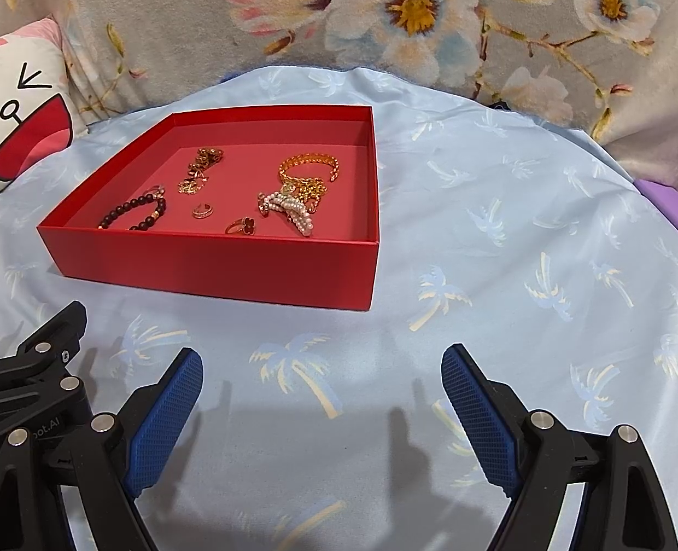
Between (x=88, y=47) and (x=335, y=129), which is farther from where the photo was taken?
(x=88, y=47)

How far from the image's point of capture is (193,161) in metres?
0.335

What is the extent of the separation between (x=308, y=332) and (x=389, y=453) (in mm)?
78

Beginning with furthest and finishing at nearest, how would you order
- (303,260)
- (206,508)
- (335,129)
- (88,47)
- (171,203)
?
(88,47), (335,129), (171,203), (303,260), (206,508)

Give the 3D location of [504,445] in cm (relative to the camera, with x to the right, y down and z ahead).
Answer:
(4.1, 4.1, 6.8)

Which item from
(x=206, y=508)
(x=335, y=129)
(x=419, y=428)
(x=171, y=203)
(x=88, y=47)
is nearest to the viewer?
(x=206, y=508)

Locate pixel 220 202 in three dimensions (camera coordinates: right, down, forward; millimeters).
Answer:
(-103, -63, 277)

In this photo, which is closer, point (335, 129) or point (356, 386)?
point (356, 386)

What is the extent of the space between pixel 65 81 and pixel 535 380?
0.775 meters

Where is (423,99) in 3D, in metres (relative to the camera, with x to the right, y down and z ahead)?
(0.113, -0.229, 0.391)

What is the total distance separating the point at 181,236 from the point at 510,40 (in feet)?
1.569

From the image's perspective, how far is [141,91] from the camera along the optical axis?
0.450 meters

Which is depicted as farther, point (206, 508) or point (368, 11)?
point (368, 11)

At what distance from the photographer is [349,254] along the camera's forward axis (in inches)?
6.52

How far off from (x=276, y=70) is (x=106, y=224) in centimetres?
32.2

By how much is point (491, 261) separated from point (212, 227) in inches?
8.36

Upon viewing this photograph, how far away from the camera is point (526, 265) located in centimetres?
21.7

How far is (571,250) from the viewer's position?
234mm

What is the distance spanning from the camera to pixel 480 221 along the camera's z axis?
0.860 ft

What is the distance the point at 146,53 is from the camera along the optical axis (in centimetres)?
39.6

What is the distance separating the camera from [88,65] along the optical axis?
1.326 feet

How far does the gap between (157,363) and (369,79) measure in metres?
0.415

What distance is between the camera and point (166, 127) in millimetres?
332
